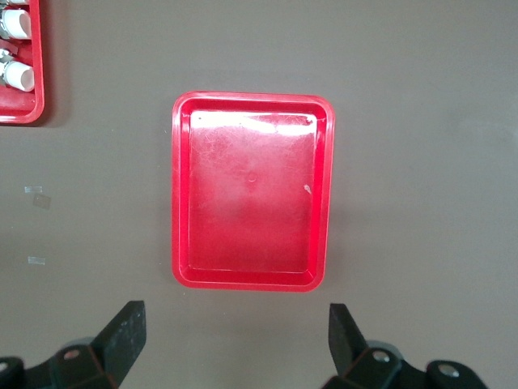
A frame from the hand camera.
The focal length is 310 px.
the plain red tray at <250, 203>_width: 10.4 inches
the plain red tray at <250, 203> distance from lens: 21.9 inches
